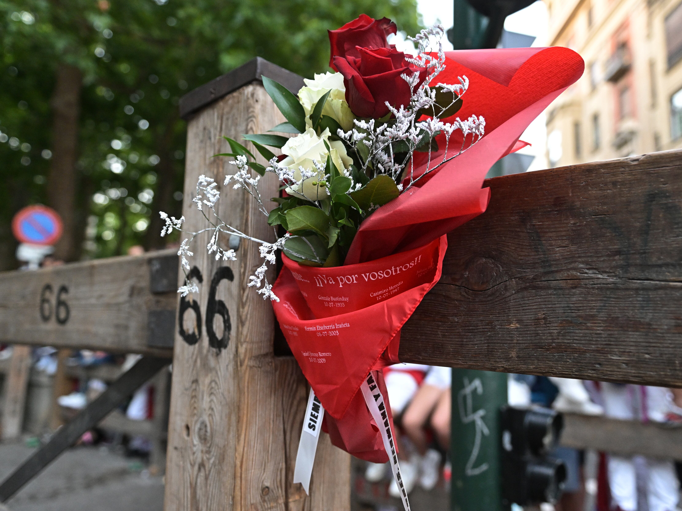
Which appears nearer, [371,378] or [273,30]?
[371,378]

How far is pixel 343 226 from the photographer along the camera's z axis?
102cm

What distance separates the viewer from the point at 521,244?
0.94m

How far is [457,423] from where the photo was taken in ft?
6.65

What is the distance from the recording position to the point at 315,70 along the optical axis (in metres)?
7.54

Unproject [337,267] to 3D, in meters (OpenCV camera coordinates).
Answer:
(-0.01, 0.02, 0.97)

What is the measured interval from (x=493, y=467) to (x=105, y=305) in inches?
62.6

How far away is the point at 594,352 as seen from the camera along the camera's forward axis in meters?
0.83

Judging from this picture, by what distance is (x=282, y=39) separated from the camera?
7.00m

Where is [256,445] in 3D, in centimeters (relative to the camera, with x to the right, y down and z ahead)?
(-20, 44, 119)

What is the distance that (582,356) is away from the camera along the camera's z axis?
84cm

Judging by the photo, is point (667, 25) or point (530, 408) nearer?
point (530, 408)

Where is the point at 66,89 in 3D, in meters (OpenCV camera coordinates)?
(-4.52, -2.73, 8.51)

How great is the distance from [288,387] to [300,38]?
6101 millimetres

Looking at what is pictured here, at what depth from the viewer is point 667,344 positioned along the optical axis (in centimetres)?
77

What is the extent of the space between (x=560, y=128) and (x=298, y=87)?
6302 millimetres

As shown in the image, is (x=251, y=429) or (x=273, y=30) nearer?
(x=251, y=429)

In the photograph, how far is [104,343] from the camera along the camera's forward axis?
189 centimetres

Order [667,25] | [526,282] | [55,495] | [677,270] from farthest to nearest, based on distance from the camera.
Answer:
[667,25] > [55,495] > [526,282] > [677,270]

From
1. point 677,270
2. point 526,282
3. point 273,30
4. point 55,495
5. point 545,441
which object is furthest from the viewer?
point 273,30

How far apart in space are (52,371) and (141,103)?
18.2 feet

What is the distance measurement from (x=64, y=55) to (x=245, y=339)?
6615 mm

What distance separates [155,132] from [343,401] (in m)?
10.8
